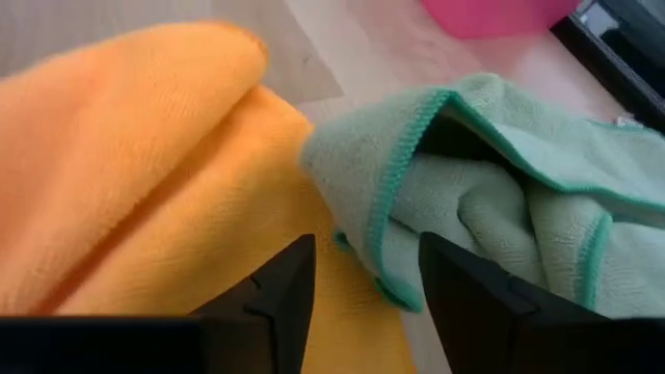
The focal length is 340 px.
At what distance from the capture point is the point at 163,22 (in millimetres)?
173

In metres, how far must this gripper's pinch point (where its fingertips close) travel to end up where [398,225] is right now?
0.040

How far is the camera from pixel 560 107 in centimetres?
28.5

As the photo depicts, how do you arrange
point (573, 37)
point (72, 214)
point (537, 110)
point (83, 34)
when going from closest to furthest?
point (72, 214) < point (83, 34) < point (537, 110) < point (573, 37)

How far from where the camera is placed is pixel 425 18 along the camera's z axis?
283mm

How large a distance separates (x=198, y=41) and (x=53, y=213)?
0.078m

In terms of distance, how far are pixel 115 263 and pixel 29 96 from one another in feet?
0.200

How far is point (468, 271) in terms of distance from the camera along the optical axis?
7.6 cm

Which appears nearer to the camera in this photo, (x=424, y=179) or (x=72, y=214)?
(x=72, y=214)

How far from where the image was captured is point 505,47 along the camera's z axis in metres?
0.307

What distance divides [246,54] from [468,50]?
21.7 centimetres

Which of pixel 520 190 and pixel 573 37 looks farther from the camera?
pixel 573 37

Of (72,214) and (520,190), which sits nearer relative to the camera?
(72,214)

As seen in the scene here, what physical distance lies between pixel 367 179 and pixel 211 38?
3.46 inches

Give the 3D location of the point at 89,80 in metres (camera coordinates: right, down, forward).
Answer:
(-0.083, -0.037, 0.114)

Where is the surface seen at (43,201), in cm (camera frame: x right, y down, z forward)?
(-8.4, 0.4, 9.7)

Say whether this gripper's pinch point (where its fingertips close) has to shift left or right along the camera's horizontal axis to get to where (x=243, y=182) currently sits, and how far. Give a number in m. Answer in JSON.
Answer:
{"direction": "left", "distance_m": 0.045}

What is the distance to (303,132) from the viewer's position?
0.154m

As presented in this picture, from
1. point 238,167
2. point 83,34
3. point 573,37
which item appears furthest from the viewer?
point 573,37

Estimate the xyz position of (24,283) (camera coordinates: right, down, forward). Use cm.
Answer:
(-8.1, 2.5, 8.8)

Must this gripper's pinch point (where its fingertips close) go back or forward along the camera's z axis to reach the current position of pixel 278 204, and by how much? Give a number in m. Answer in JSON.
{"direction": "forward", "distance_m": 0.029}

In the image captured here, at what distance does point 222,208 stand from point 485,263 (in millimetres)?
87

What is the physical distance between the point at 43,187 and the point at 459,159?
15.1cm

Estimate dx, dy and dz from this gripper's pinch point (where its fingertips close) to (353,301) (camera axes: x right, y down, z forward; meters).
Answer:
(-0.002, 0.027, 0.025)

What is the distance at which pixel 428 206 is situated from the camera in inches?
5.56

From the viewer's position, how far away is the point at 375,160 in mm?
98

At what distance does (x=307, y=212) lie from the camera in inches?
5.64
